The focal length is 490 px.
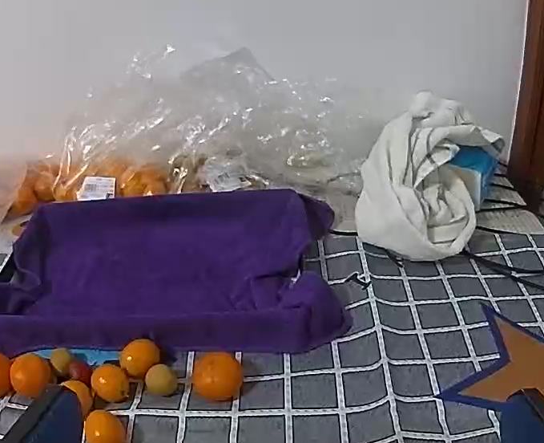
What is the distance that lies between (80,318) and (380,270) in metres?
0.302

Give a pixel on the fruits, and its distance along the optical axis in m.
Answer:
(110, 385), 0.377 m

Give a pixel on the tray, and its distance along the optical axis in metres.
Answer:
(155, 265), 0.532 metres

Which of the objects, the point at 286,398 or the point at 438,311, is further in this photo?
the point at 438,311

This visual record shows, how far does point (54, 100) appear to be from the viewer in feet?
2.232

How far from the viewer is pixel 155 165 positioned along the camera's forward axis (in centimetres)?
67.0

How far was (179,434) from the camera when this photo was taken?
0.357 m

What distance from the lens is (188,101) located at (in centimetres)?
66.5

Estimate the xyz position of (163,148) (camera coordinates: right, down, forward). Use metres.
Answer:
(-0.150, -0.103, 0.672)

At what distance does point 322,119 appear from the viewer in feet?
2.122

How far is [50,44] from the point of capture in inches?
25.02

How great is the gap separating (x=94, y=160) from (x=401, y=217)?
0.428m

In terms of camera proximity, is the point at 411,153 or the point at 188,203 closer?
the point at 411,153

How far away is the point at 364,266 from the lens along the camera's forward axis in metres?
0.504

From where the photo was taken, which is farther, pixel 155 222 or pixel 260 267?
pixel 155 222

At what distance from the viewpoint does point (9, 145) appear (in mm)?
713

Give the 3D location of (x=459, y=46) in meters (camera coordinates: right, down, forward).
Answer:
(0.272, -0.260, 0.658)

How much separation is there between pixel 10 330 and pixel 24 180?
281mm

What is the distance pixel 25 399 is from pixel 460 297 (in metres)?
0.428
